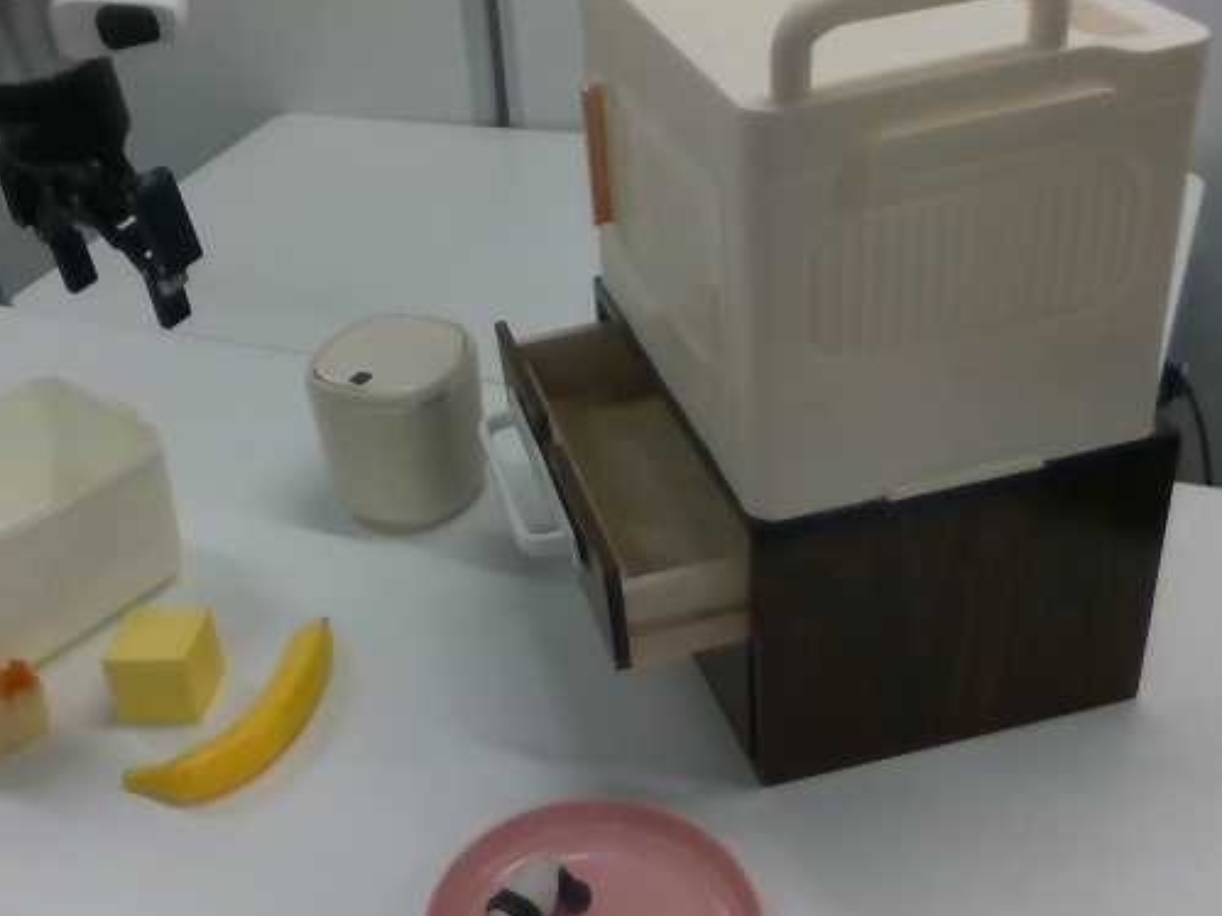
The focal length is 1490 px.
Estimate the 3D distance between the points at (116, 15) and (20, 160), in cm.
10.6
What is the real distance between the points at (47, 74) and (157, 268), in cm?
12.4
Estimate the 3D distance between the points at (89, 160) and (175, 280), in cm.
8.9
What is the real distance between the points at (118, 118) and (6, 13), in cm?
9.3
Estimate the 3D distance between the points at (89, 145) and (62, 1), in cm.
8.5
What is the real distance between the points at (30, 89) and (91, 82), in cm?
3.6
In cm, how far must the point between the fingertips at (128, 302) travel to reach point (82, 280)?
4.4
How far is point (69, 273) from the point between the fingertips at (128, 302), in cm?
4.6
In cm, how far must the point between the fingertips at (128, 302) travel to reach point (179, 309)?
5.8
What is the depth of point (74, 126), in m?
0.831
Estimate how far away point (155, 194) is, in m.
0.846
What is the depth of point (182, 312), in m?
0.905
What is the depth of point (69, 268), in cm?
95.3
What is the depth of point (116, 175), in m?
0.861
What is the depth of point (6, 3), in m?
0.776
